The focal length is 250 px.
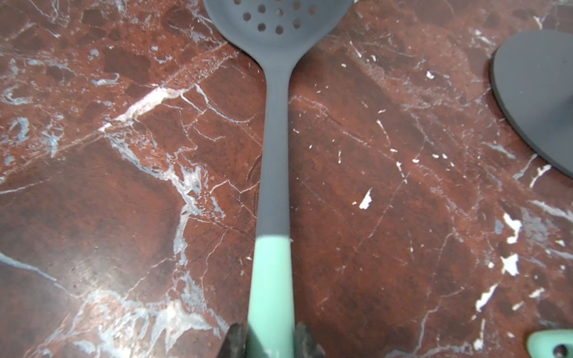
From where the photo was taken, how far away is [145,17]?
0.592 ft

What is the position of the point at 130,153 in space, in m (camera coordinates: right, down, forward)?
(-0.089, -0.013, 0.137)

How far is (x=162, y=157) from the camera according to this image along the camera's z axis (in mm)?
139

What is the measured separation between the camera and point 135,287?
0.365 feet

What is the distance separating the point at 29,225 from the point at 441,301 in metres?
0.208

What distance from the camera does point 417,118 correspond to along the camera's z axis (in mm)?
180

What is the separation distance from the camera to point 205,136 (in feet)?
0.490

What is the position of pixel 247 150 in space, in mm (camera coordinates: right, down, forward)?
(-24, -15, 150)

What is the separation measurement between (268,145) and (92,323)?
0.367 feet

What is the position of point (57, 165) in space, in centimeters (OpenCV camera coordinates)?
(-12.4, -0.7, 12.8)

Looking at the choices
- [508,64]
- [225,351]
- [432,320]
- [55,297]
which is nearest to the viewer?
[225,351]

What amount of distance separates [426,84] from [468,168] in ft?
0.209

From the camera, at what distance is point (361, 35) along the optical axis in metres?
0.206

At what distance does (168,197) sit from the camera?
131mm

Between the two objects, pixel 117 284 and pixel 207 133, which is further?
pixel 207 133

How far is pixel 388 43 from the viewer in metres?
0.207

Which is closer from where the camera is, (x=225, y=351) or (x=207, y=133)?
(x=225, y=351)

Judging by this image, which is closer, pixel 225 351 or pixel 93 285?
pixel 225 351

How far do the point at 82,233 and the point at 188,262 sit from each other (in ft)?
0.179

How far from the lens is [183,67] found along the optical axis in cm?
16.7

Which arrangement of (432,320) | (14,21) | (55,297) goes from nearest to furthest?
1. (55,297)
2. (432,320)
3. (14,21)

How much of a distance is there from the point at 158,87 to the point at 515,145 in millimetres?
238

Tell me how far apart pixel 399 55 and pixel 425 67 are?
0.068 ft
